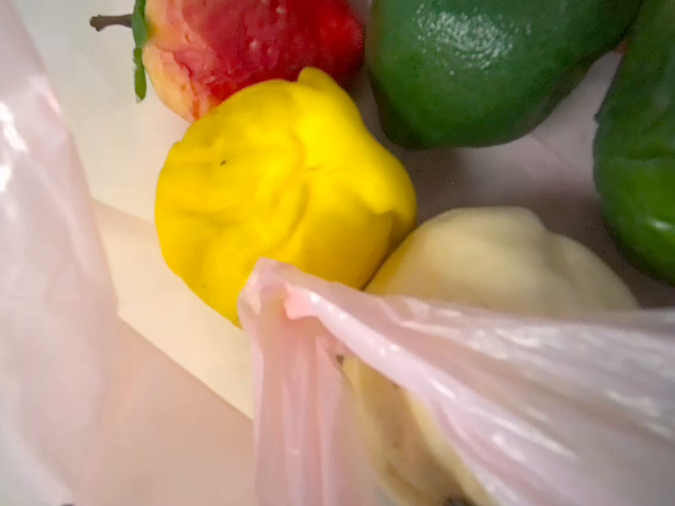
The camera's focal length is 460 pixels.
Query: In three-dimensional space, how far apart are pixel 618,203 and pixel 411,395 (inches)? Reply in plain English.
Result: Going straight from pixel 618,203 to pixel 411,395 covers 2.6 inches.
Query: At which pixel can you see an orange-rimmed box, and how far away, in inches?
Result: I'd need a view that shows the orange-rimmed box, and this one doesn't.
Query: State how much farther from the camera pixel 184,104 is than pixel 267,188. I need it in inches. Reply in plain English.
Result: Relative to pixel 267,188, pixel 184,104 is further back by 1.0 inches.
Query: Identify whichever of the strawberry at 239,16 and pixel 88,170 lies farther from the camera. Reply in plain English.
Result: When the strawberry at 239,16 and pixel 88,170 are compared by camera distance, the farther is pixel 88,170.
